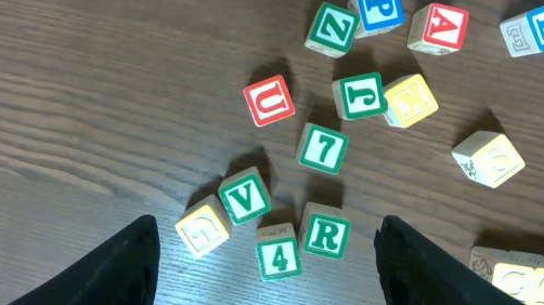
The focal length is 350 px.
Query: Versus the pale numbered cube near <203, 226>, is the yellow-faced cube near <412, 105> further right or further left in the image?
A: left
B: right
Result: B: right
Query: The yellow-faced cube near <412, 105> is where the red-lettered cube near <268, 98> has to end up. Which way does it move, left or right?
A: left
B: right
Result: B: right
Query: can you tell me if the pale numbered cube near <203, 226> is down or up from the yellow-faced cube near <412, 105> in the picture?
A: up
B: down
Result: B: down
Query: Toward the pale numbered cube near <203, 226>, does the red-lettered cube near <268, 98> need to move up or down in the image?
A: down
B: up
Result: A: down
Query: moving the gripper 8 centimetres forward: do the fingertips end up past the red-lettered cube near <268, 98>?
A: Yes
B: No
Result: B: No
